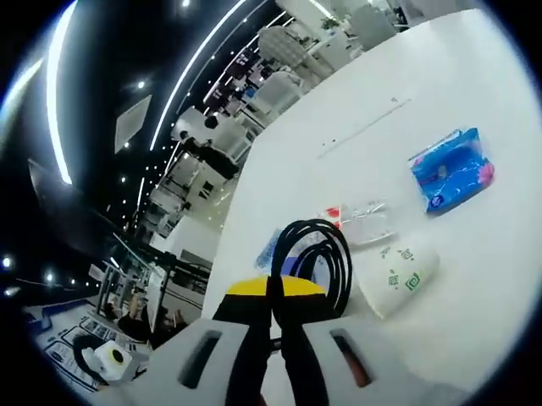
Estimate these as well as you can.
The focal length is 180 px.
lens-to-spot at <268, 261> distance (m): 0.354
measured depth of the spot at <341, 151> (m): 0.382
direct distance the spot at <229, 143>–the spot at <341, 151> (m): 2.552
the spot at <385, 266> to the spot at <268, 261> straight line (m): 0.232
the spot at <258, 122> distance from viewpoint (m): 3.480
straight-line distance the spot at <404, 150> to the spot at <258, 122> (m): 3.625
